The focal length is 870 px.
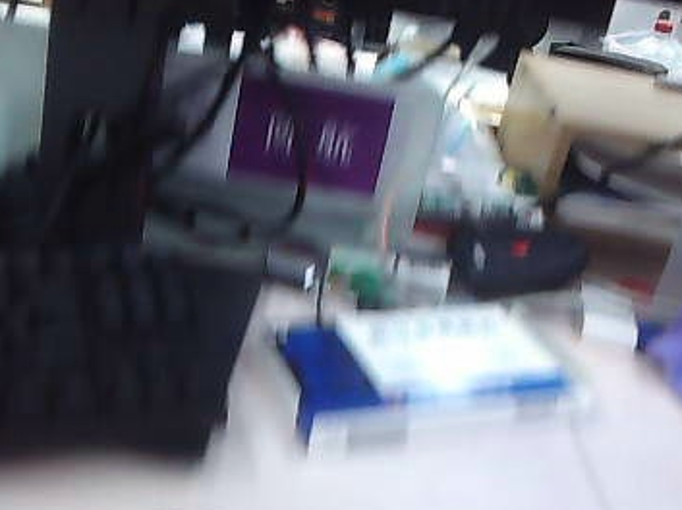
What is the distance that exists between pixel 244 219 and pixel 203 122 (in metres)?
0.106

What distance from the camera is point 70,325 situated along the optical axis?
484 millimetres

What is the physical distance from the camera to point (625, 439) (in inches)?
22.97

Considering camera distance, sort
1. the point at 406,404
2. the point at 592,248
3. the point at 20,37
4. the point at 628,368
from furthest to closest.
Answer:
1. the point at 592,248
2. the point at 628,368
3. the point at 20,37
4. the point at 406,404

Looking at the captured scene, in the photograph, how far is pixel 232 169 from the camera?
2.056ft

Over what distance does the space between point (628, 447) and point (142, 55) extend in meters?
0.388

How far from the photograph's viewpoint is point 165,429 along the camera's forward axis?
1.512 ft

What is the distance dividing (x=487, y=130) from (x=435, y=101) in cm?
25.4

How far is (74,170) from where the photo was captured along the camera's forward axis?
0.540m

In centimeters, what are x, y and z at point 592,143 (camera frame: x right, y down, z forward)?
(20.2, -9.0, 72.1)

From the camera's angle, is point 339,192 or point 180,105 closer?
point 180,105

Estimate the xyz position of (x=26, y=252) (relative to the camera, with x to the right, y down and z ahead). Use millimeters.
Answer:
(-191, -1, 522)

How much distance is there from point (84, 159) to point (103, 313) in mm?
107

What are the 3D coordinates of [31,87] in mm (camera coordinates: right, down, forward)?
(-223, -120, 612)

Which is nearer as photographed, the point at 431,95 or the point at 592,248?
the point at 431,95

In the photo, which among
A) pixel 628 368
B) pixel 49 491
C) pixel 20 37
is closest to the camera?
pixel 49 491

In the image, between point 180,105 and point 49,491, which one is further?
point 180,105

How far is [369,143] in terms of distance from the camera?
62.7 centimetres

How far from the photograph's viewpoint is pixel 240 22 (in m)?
0.542

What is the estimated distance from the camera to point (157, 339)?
0.494 meters

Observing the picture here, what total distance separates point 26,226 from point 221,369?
176mm

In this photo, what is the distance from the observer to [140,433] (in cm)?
45.6

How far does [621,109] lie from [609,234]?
111mm
